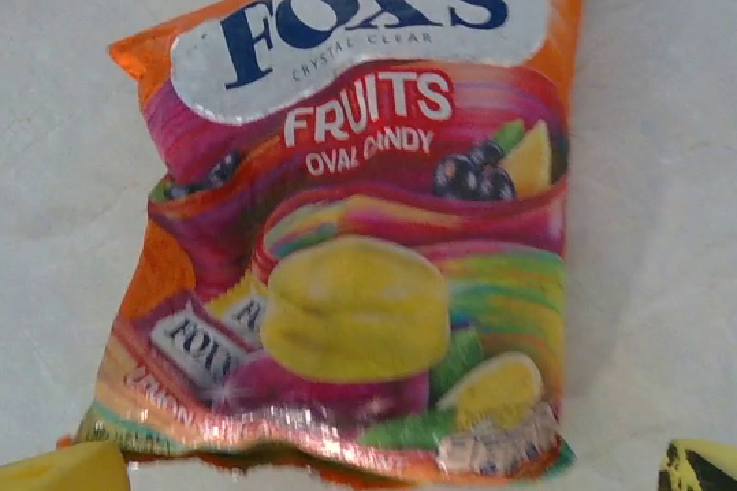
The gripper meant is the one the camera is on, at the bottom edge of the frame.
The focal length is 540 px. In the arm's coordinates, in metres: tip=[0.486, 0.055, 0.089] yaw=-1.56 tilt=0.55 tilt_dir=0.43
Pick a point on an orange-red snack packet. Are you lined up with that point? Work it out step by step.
Orange-red snack packet: at (345, 298)
Spot straight below the gripper: (421, 429)
Error right in the image ≈ -0.015 m
Error up in the image ≈ 0.029 m
Image right, in the arm's axes = (cos(yaw), sin(yaw)) = (cos(-1.56), sin(-1.56)) = (0.011, -1.000)
Image up, in the arm's axes = (-sin(yaw), cos(yaw)) = (1.000, 0.011)
Move = error right * image right + error up * image up = -0.015 * (0.011, -1.000) + 0.029 * (1.000, 0.011) = (0.029, 0.015) m
Target = tip + move = (0.486, 0.055) + (0.029, 0.015) = (0.515, 0.070) m
Length of the move = sqrt(0.029^2 + 0.015^2) = 0.033 m
Lined up (within 0.02 m)? 0.033 >= 0.02, so no
